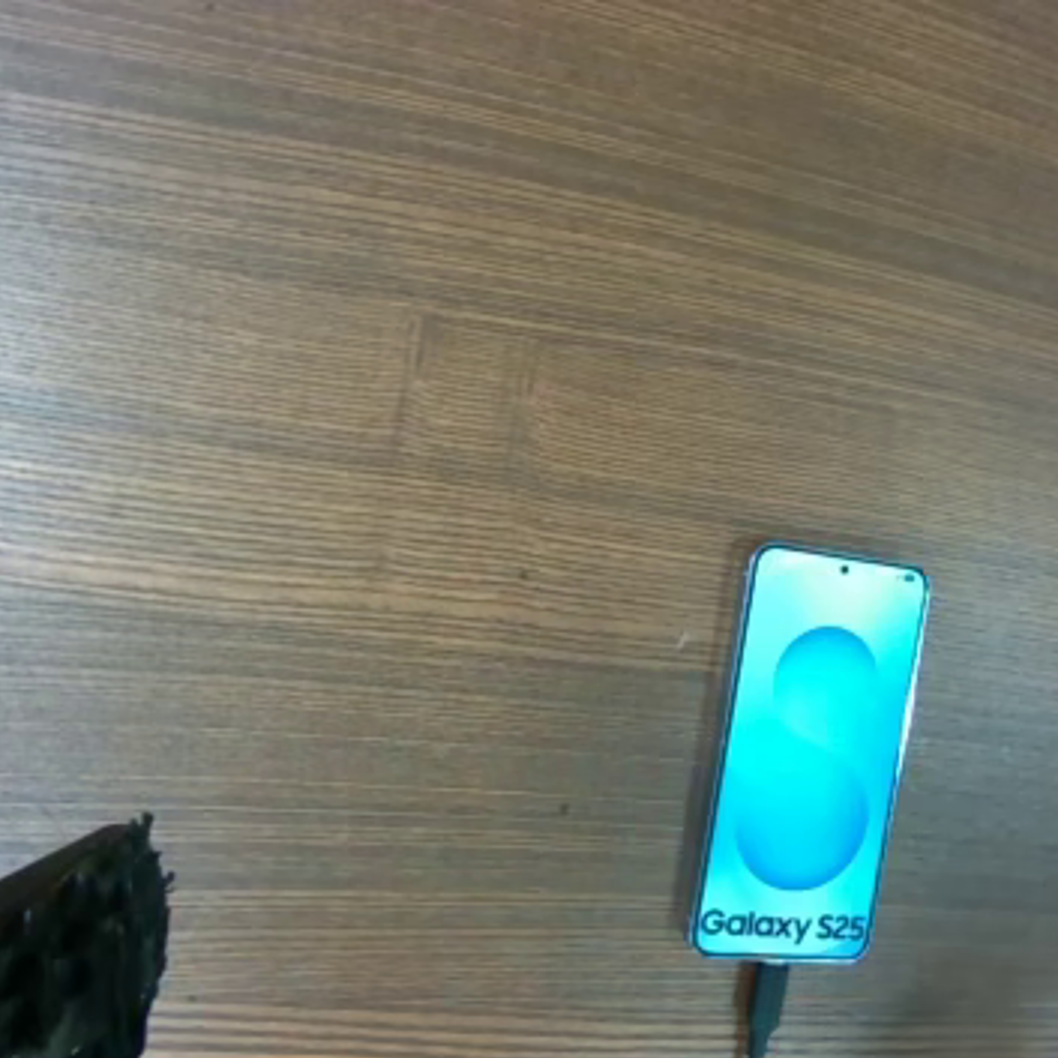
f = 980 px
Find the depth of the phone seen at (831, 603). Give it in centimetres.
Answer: 34.2 cm.
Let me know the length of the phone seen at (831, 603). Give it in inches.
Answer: 5.7 in.
